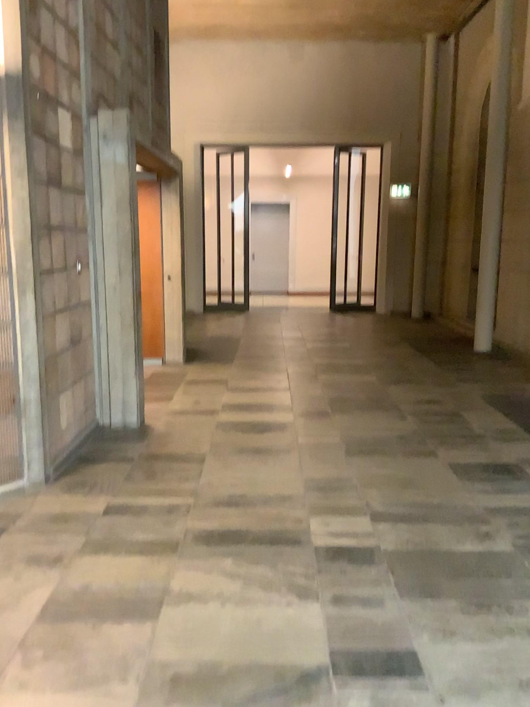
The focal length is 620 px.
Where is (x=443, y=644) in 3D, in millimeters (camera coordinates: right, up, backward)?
(616, -1005, -2147)

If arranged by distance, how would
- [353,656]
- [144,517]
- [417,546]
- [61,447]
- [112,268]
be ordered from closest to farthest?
1. [353,656]
2. [417,546]
3. [144,517]
4. [61,447]
5. [112,268]

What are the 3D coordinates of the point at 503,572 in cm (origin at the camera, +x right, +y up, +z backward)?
(100, -92, -261)

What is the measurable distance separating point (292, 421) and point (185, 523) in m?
1.81

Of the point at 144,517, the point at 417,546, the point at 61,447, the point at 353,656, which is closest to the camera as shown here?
the point at 353,656

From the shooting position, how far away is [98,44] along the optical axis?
4.41 meters

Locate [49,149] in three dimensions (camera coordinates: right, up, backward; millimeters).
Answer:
(-1244, 1177, -3529)

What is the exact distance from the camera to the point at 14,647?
83.1 inches

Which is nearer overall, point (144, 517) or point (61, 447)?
point (144, 517)

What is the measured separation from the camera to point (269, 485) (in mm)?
3518

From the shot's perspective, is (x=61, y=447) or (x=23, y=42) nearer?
(x=23, y=42)

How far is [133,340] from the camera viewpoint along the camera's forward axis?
455 cm

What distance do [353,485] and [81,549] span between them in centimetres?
153

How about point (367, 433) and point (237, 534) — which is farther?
point (367, 433)

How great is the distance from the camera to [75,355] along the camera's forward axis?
4041 mm

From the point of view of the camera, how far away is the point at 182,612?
2.32 metres

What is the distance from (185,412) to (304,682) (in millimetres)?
3167

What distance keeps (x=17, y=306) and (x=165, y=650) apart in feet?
6.46

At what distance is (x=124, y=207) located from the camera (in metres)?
4.45

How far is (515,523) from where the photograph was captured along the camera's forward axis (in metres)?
3.07

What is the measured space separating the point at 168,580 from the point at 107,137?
3.15 metres

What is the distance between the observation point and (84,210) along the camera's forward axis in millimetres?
4193

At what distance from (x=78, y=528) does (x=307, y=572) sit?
1.15 metres
